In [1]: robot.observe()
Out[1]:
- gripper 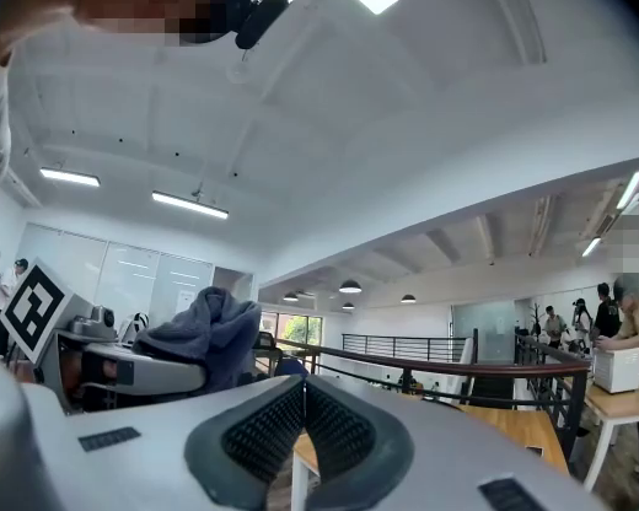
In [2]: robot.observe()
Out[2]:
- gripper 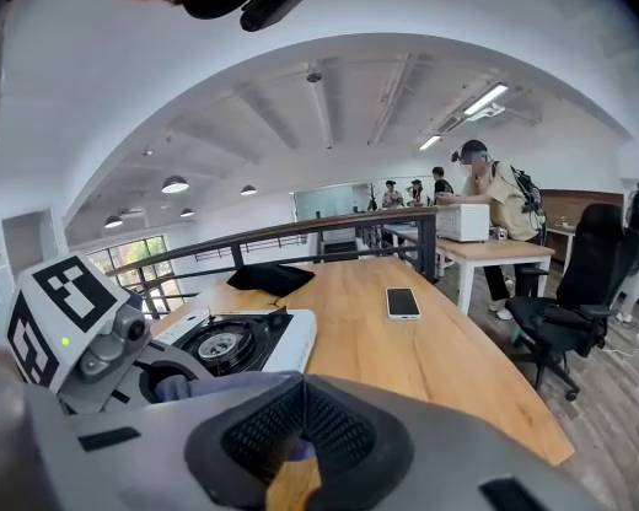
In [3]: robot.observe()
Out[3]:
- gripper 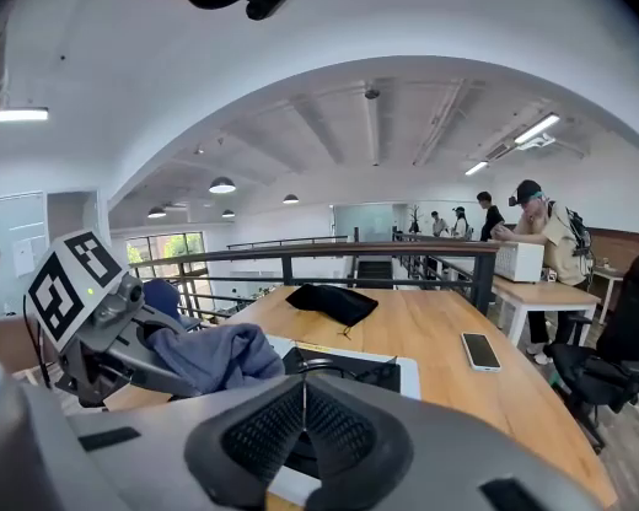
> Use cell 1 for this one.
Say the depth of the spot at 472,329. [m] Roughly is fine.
about 4.4 m
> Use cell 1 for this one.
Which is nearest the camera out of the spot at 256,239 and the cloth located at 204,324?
the cloth located at 204,324
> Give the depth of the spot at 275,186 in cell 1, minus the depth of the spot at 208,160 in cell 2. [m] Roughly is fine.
-1.2 m
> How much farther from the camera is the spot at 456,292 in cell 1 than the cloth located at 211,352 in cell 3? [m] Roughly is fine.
4.9 m
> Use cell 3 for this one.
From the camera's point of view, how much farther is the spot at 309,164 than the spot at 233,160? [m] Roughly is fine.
about 1.2 m
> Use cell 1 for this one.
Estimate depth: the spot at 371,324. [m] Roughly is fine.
about 6.9 m
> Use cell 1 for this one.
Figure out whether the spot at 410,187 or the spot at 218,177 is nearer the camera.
the spot at 410,187
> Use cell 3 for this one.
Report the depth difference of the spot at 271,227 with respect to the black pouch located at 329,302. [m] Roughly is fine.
about 6.0 m
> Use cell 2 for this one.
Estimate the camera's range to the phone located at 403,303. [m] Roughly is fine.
about 0.4 m
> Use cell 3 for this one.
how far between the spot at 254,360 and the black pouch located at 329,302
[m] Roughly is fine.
about 0.5 m
